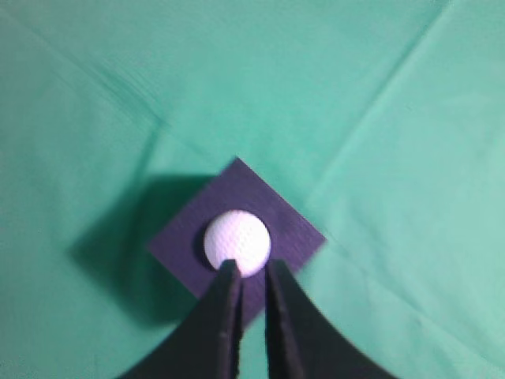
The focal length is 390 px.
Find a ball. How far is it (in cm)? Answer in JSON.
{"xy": [237, 240], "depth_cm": 22.6}
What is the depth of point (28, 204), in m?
0.322
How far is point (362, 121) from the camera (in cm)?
34.3
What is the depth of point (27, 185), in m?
0.325
